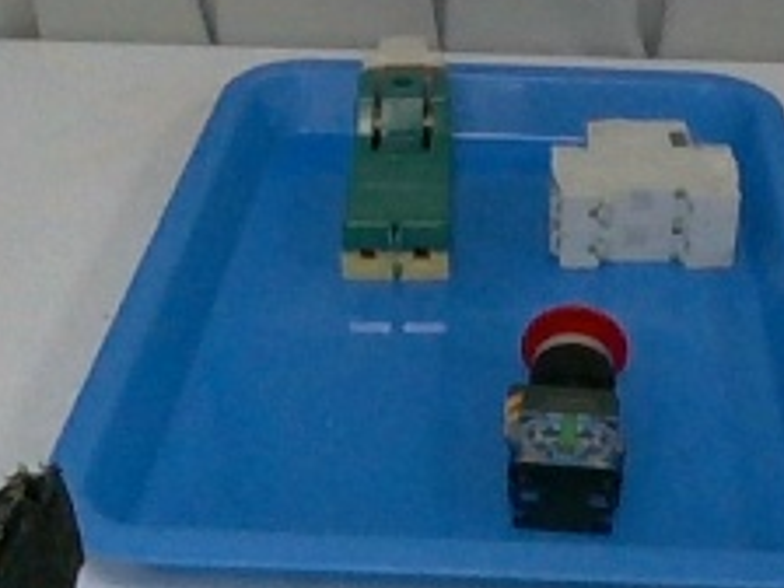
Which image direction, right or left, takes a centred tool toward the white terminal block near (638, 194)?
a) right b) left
a) right
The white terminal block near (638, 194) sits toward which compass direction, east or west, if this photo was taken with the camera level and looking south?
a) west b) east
a) west
